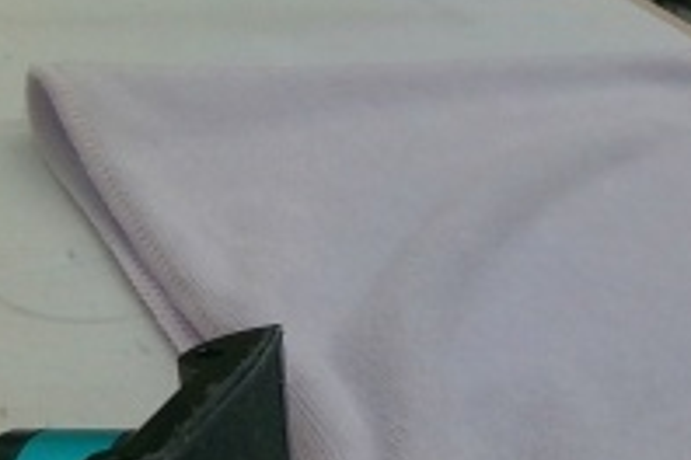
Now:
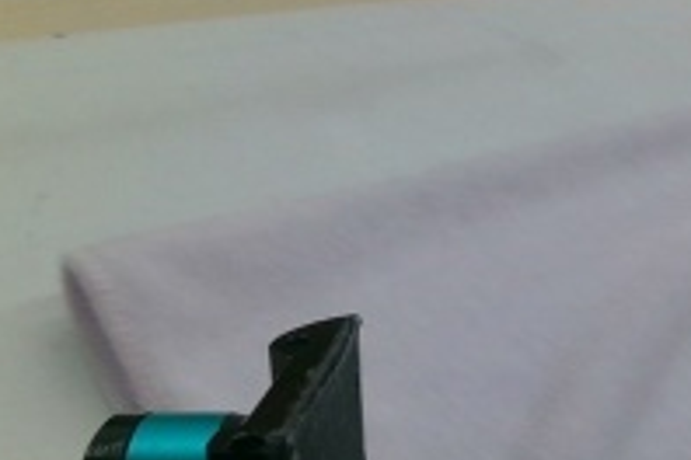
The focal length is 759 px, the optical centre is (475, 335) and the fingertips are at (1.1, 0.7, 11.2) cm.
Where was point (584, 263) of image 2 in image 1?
[475, 142]
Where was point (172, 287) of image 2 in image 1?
[123, 101]
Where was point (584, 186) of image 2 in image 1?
[480, 96]
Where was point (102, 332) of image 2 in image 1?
[59, 121]
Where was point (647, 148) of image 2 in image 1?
[538, 80]
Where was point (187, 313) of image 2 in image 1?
[134, 122]
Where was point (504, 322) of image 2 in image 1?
[402, 170]
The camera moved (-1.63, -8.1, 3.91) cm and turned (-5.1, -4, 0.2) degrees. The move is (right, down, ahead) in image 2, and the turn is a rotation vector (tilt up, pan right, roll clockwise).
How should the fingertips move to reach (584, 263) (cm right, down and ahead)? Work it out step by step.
In image 1: (475, 142)
Lens distortion: small
Corrected for the turn = (475, 142) rotated by (5.1, 4, -0.2) degrees = (528, 68)
Disparity in y = 68 − 263 = -195 px
Pixels from centre = 68 − 335 = -267 px
Depth = (focal length × move down − pixels from centre × move ahead) / disparity = (759 × (-8.1) − (-267) × 3.91) / (-195) = (-6147.9 − (-1043.97)) / (-195) = -5103.93 / (-195) = 26.2 cm
Right of the camera = (x − centre x) × depth / focal length = (584 − 475) × 26.2 / 759 = 3.8 cm
Down from the camera = (y − centre y) × depth / focal length = (263 − 335) × 26.2 / 759 = -2.5 cm
From the fingertips = (right, down, depth) − fingertips = (3.8, -2.5, 26.2) − (1.1, 0.7, 11.2) = (2.7, -3.2, 15.0) cm
Between the fingers? no
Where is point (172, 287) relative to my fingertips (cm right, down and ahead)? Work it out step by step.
In image 1: (123, 101)
Lens distortion: small
Corrected for the turn = (123, 101) rotated by (5.1, 4, -0.2) degrees = (175, 34)
Disparity in y = 34 − 287 = -253 px
Pixels from centre = 34 − 335 = -301 px
Depth = (focal length × move down − pixels from centre × move ahead) / disparity = (759 × (-8.1) − (-301) × 3.91) / (-253) = (-6147.9 − (-1176.91)) / (-253) = -4970.99 / (-253) = 19.6 cm
Right of the camera = (x − centre x) × depth / focal length = (172 − 475) × 19.6 / 759 = -7.8 cm
Down from the camera = (y − centre y) × depth / focal length = (287 − 335) × 19.6 / 759 = -1.2 cm
From the fingertips = (right, down, depth) − fingertips = (-7.8, -1.2, 19.6) − (1.1, 0.7, 11.2) = (-8.9, -1.9, 8.4) cm
Between the fingers? no
